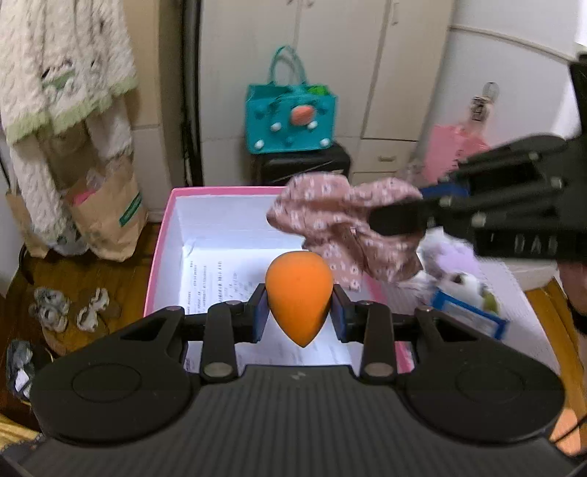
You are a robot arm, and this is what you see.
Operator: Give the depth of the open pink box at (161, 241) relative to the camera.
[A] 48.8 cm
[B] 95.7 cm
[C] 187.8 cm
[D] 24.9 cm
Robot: D
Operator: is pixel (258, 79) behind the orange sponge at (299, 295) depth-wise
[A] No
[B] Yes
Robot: B
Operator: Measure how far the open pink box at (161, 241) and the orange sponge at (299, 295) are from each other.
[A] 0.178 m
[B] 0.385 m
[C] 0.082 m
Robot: A
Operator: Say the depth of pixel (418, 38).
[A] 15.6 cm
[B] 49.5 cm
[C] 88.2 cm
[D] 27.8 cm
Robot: C
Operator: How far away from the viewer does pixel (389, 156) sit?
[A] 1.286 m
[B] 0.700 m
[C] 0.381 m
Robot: A
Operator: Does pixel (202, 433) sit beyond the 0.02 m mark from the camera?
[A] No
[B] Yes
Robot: B
